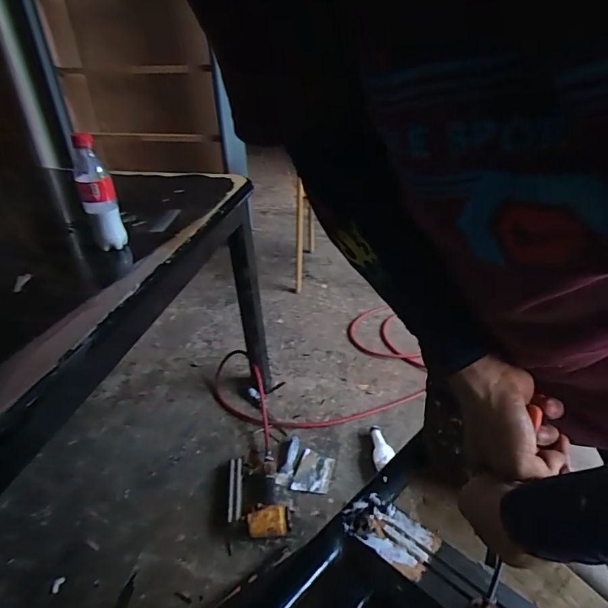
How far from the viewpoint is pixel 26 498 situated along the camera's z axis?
107.3 cm

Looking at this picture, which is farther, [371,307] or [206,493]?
[371,307]

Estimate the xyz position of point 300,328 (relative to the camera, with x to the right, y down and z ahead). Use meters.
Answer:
(-0.013, 0.105, 1.785)

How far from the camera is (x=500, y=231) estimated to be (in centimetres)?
19.7

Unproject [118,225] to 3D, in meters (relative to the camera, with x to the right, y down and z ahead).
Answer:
(-0.324, -0.137, 0.731)

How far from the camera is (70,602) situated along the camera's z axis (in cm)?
95.4

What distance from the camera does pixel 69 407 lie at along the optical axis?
521mm

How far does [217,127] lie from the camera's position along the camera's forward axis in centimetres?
210.1

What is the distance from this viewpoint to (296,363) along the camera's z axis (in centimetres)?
160.6

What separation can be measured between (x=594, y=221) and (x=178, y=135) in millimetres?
2206

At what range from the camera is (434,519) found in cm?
57.3

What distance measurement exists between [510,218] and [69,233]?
9.243 feet

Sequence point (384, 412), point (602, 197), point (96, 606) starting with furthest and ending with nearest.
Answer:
1. point (384, 412)
2. point (96, 606)
3. point (602, 197)

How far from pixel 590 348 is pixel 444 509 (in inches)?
15.38

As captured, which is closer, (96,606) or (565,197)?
(565,197)

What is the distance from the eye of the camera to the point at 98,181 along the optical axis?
2.231 feet

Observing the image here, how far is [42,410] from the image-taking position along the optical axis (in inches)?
18.39

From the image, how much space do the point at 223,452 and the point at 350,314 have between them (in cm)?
82.9

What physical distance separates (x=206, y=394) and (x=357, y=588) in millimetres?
1115

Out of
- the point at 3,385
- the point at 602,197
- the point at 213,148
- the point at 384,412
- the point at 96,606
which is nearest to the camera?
the point at 602,197

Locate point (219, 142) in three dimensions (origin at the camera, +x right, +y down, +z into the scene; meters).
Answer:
(-0.440, -0.840, 2.168)

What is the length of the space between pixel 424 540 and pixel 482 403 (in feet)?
0.778

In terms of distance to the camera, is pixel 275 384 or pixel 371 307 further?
pixel 371 307
